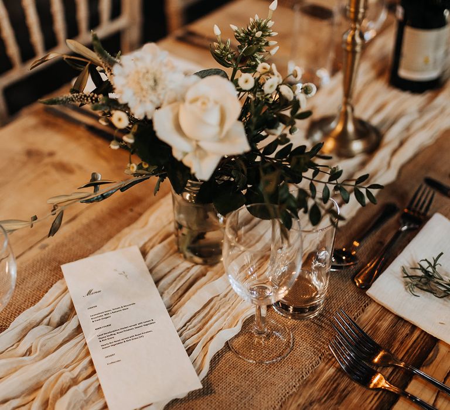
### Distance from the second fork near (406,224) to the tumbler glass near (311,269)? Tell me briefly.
Approximately 163 mm.

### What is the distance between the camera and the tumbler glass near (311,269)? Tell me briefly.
862 mm from the camera.

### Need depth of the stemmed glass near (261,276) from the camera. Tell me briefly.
I'd say 802 mm.

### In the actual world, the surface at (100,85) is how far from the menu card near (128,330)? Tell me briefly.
It's about 251 mm.

